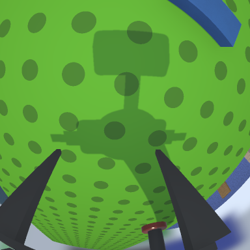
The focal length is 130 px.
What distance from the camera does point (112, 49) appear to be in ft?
0.343

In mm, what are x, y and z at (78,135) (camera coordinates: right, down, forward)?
(-56, 13, 146)

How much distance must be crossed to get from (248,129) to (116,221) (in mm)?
391

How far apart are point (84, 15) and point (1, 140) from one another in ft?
0.732

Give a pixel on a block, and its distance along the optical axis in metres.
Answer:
(210,21), 0.073 metres

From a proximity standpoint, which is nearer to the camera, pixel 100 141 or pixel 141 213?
pixel 100 141

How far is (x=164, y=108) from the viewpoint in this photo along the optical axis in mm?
137

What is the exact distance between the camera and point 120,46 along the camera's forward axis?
0.104 metres

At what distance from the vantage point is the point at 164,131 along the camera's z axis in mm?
152

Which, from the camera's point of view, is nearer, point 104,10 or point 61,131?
point 104,10

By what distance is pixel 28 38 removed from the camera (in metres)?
0.085

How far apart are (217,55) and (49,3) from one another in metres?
0.197

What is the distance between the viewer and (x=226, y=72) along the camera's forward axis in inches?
4.63

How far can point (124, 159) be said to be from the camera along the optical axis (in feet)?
0.551

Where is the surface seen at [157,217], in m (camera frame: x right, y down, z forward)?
(0.099, 0.272, 0.296)

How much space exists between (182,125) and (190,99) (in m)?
0.036

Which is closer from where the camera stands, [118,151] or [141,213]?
[118,151]

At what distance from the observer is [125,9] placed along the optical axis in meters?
0.085
